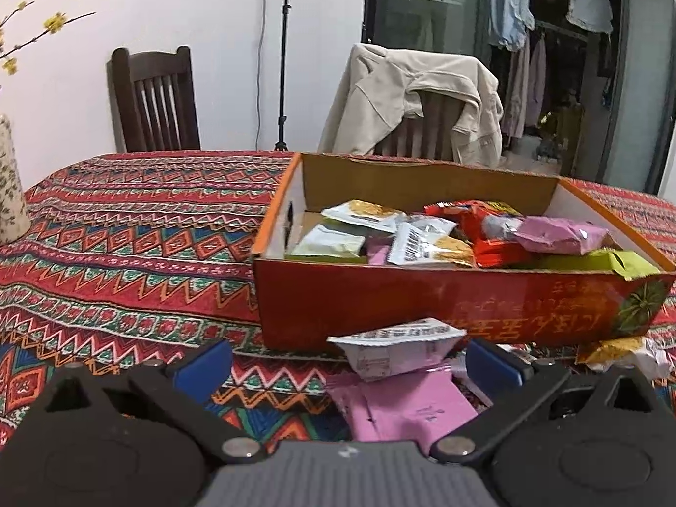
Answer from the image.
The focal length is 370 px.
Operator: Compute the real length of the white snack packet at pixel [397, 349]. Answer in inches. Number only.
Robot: 2.2
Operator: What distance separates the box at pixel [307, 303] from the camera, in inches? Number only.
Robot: 8.1
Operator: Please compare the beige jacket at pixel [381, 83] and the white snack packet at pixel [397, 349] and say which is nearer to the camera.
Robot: white snack packet
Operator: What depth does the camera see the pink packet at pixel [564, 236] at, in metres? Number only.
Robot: 0.240
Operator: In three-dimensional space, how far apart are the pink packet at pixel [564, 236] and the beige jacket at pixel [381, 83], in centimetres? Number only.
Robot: 96.8
